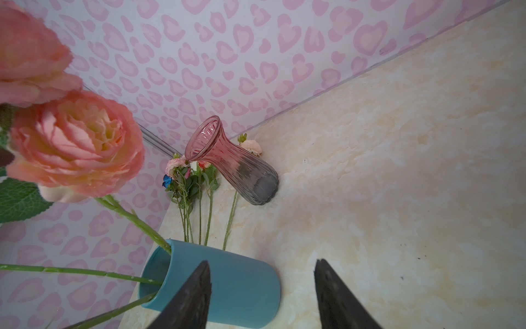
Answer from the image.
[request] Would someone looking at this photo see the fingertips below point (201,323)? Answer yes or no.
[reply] No.
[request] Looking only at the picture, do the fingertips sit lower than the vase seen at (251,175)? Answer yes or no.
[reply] Yes.
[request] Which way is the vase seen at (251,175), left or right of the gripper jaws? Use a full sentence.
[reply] To grasp the vase seen at (251,175), the jaws have to slide left.
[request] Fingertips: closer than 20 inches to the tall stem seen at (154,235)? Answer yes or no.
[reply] Yes.
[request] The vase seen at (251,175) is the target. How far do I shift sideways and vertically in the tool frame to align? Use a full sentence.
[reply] To line the gripper up with the vase seen at (251,175) in its own frame, it should move 0.7 inches left and 4.5 inches down.
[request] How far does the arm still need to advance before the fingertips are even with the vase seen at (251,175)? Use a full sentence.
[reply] Depth-wise, along the approach, the vase seen at (251,175) lies in front of the fingers by 11.5 inches.
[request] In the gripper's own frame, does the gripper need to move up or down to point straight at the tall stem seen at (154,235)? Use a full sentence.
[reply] In the end effector's frame, the vertical direction toward the tall stem seen at (154,235) is down.
